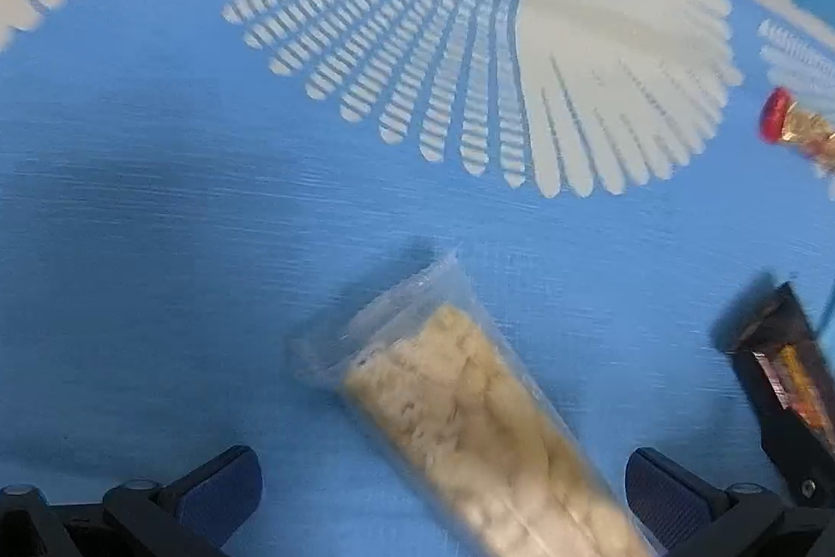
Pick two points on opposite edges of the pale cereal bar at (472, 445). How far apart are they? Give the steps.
Real span ≈ 4.2 cm
Opposite edges: (417, 485), (544, 395)
Span in pixels = √((544 − 417)² + (485 − 395)²) = 156 px
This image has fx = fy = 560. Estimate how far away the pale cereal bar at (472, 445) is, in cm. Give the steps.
Distance from the camera = focal length × real span ÷ span in pixels = 560 × 4.2 ÷ 156 = 15.1 cm
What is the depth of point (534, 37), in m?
0.21
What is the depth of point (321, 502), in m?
0.15
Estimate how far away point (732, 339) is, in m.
0.20
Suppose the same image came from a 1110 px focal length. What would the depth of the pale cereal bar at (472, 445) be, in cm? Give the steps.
Distance from the camera = focal length × real span ÷ span in pixels = 1110 × 4.2 ÷ 156 = 29.9 cm
